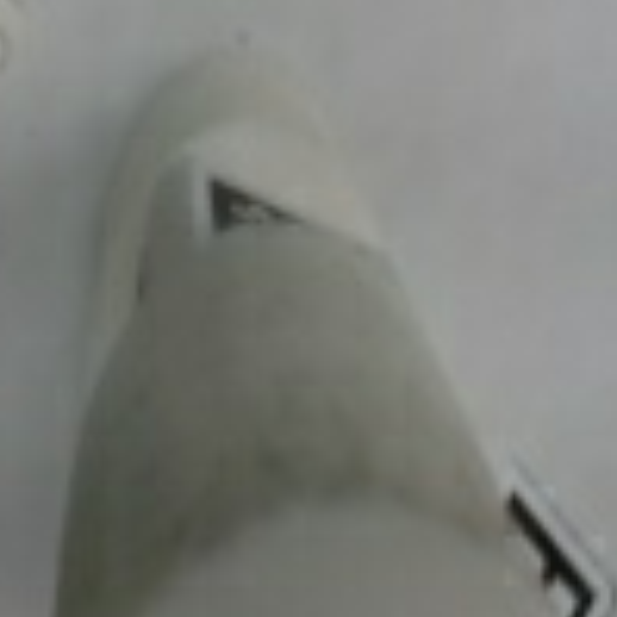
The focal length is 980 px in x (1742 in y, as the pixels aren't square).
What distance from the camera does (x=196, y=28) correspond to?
15.2 centimetres

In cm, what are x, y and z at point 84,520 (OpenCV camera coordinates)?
(-1.9, 1.0, 8.2)

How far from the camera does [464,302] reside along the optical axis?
0.17 metres

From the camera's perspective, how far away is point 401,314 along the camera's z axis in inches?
3.76

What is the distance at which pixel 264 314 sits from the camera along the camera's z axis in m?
0.08

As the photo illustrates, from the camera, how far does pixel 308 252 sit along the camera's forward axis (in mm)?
94

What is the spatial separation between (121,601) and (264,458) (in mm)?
11

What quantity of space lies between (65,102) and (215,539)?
0.10 m

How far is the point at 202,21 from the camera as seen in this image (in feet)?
0.50

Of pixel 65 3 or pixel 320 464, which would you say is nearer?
pixel 320 464

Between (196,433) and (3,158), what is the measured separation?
90 millimetres

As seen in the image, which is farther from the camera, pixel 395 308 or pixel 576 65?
pixel 576 65

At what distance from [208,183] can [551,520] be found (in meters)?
0.08

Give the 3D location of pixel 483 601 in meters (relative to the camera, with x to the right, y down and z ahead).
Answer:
(0.011, 0.011, 0.064)

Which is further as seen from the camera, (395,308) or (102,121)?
(102,121)

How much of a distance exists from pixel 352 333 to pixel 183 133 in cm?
6.5

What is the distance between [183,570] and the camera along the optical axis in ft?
0.20

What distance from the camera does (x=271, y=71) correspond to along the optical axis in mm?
155

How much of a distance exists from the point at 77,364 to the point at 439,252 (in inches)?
2.38

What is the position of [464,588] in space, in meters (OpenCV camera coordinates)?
(0.010, 0.010, 0.064)

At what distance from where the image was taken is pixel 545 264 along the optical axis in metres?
0.17

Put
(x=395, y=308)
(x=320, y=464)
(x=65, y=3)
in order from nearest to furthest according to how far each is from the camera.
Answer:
1. (x=320, y=464)
2. (x=395, y=308)
3. (x=65, y=3)

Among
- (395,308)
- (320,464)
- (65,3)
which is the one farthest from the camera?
(65,3)
